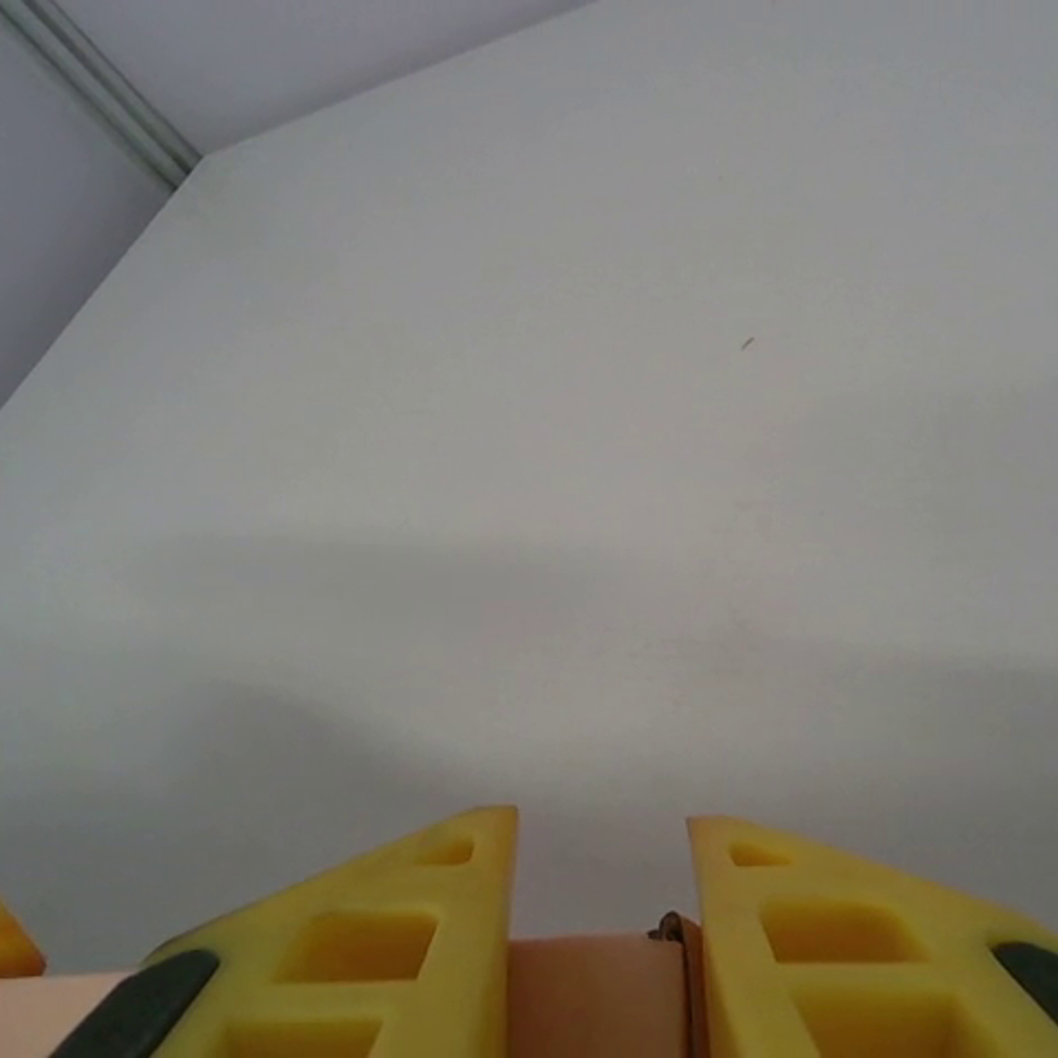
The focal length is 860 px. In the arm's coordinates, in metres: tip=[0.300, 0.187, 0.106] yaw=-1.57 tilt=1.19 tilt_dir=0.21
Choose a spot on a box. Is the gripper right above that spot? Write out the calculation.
Box: pixel (591, 997)
Going straight down, the gripper lands at: (833, 1010)
Gap right in the image ≈ 0.008 m (measured parallel to the ground, though from here the point appears left of the landing spot)
Gap up in the image ≈ -0.018 m
Image right, in the arm's axes = (cos(yaw), sin(yaw)) = (cos(-1.57), sin(-1.57)) = (0.001, -1.000)
Image up, in the arm's axes = (-sin(yaw), cos(yaw)) = (1.000, 0.001)
Move = gap right · image right + gap up · image up = 0.008 · (0.001, -1.000) + (-0.018) · (1.000, 0.001) = (-0.018, -0.008) m
New position = tip + move = (0.300, 0.187) + (-0.018, -0.008) = (0.282, 0.179) m
Length of the move = √((-0.018)² + (-0.008)²) = 0.01970 m
Lined up (within 0.02 m)? 0.01970 < 0.02, so yes
